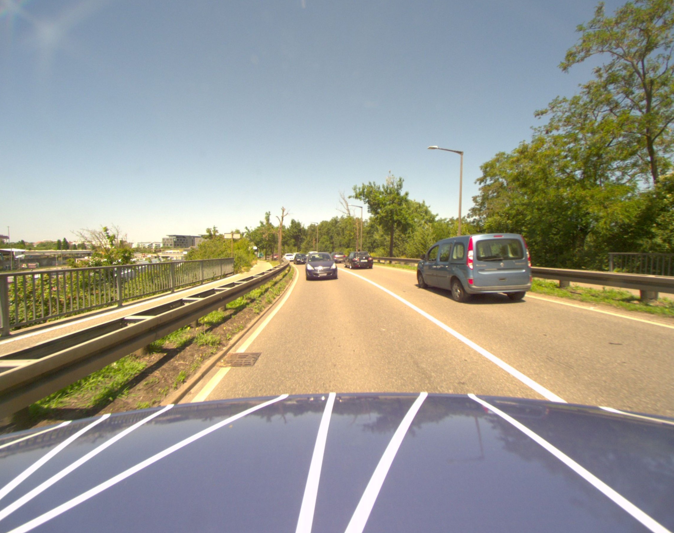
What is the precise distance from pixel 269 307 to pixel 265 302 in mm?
366

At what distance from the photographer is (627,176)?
10971mm

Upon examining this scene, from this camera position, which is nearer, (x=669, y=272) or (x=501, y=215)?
(x=669, y=272)

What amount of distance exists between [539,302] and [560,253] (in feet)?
31.3

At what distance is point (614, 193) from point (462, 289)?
6471 millimetres

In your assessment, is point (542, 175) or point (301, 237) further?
point (301, 237)

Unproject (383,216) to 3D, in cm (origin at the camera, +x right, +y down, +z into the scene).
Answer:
(414, -441, 2394)

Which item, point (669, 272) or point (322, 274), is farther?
point (322, 274)

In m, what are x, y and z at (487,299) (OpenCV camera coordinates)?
(3.31, 0.72, 6.03)

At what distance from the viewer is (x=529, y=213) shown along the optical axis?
1385 centimetres

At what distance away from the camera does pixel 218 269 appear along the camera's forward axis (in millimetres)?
13262

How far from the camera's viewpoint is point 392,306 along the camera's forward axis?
7.73 metres

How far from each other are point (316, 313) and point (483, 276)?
4.10 metres

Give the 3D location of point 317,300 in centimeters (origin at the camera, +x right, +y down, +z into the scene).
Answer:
(-65, 113, 904)

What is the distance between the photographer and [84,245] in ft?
44.5

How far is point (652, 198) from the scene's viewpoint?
9695 mm

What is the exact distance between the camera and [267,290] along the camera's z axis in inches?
389

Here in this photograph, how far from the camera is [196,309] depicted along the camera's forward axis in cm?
449

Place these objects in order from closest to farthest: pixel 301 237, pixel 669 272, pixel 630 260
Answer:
1. pixel 669 272
2. pixel 630 260
3. pixel 301 237

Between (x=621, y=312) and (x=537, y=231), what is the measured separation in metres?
9.46

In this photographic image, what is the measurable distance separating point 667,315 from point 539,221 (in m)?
11.8

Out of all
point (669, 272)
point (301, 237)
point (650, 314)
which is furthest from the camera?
point (301, 237)

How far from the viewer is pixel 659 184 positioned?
9489 mm
